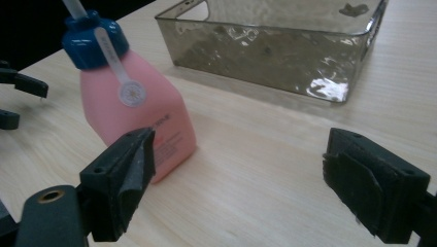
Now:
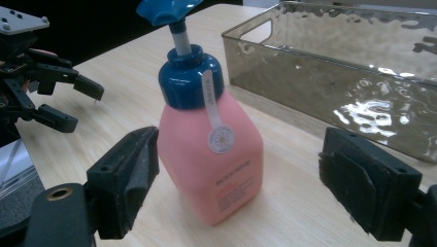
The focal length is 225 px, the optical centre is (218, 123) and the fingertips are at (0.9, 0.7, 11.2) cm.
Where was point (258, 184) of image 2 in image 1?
[190, 141]
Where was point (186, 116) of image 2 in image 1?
[95, 76]
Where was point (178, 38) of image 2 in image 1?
[71, 3]
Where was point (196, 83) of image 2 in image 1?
[95, 42]
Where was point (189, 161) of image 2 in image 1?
[106, 117]
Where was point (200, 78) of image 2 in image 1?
[95, 36]
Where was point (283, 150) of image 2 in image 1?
[220, 113]
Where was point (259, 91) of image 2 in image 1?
[199, 66]
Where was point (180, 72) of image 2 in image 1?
[79, 33]
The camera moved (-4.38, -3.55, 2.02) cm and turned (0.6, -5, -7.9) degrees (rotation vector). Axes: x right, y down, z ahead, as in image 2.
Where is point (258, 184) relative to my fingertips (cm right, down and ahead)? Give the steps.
Same point in image 1: (190, 141)
Lens distortion: small
Without the rotation = (190, 141) rotated by (-0.6, 5, 7.9) degrees = (207, 141)
Parallax in x = 207 - 258 = -51 px
Pixels from centre = 207 - 218 = -11 px
Depth = (focal length * move right - pixels from centre * move ahead) / parallax = (225 * (-4.38) - (-11) * 2.02) / (-51) = (-985.5 - (-22.22)) / (-51) = -963.28 / (-51) = 18.9 cm
Right of the camera = (x - centre x) * depth / focal length = (258 - 218) * 18.9 / 225 = 3.4 cm
Down from the camera = (y - centre y) * depth / focal length = (184 - 123) * 18.9 / 225 = 5.1 cm
Offset = (right, down, depth) - fingertips = (3.4, 5.1, 18.9) - (0.9, 0.7, 11.2) = (2.5, 4.4, 7.7) cm
Between the fingers? no
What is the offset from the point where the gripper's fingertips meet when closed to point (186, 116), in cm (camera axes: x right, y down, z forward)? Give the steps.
Same point in image 1: (95, 76)
Lens distortion: small
Without the rotation = (95, 76) rotated by (-0.6, 5, 7.9) degrees = (127, 66)
Parallax in x = 127 - 186 = -59 px
Pixels from centre = 127 - 218 = -91 px
Depth = (focal length * move right - pixels from centre * move ahead) / parallax = (225 * (-4.38) - (-91) * 2.02) / (-59) = (-985.5 - (-183.82)) / (-59) = -801.68 / (-59) = 13.6 cm
Right of the camera = (x - centre x) * depth / focal length = (186 - 218) * 13.6 / 225 = -1.9 cm
Down from the camera = (y - centre y) * depth / focal length = (116 - 123) * 13.6 / 225 = -0.4 cm
Offset = (right, down, depth) - fingertips = (-1.9, -0.4, 13.6) - (0.9, 0.7, 11.2) = (-2.8, -1.1, 2.4) cm
Between the fingers? no
